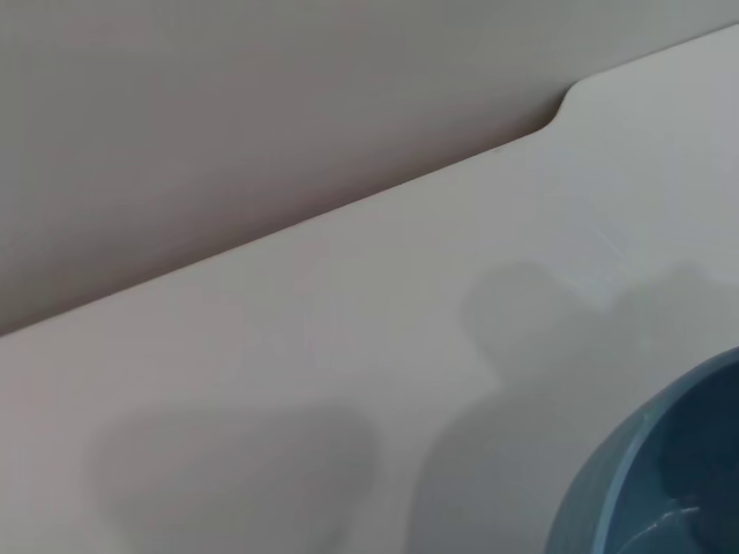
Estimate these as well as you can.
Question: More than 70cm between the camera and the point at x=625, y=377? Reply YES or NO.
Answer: NO.

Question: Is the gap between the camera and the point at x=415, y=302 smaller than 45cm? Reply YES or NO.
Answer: YES.

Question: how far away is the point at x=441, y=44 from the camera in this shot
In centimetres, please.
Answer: 32.8cm.

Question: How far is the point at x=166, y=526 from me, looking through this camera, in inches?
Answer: 9.8in.

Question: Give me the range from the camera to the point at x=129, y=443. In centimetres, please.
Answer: 26.5cm.

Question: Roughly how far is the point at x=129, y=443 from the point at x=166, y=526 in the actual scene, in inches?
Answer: 1.4in.

